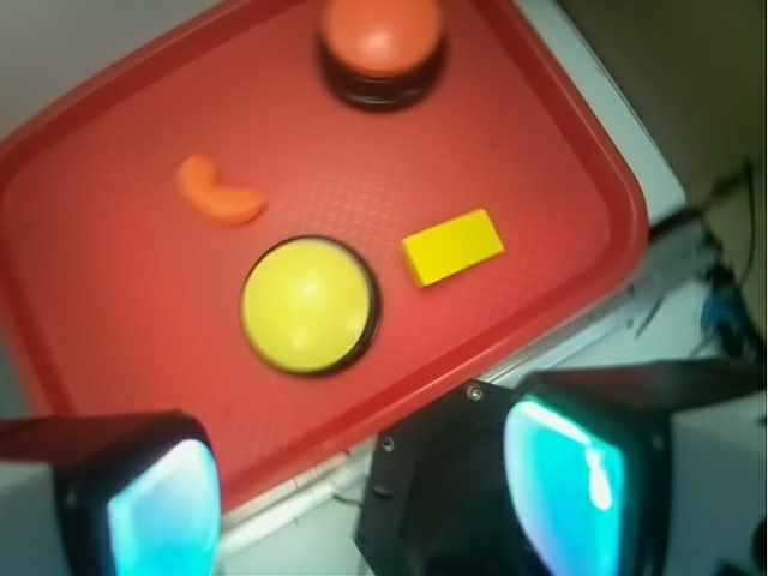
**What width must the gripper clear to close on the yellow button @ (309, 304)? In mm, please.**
~80 mm

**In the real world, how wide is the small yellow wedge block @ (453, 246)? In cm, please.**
~3.2 cm

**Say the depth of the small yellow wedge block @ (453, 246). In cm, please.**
~24.4 cm

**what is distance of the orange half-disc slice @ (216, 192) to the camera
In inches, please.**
~10.3 in

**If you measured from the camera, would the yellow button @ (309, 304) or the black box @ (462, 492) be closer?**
the black box

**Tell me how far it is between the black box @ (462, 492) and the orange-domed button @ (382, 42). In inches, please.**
~10.2 in

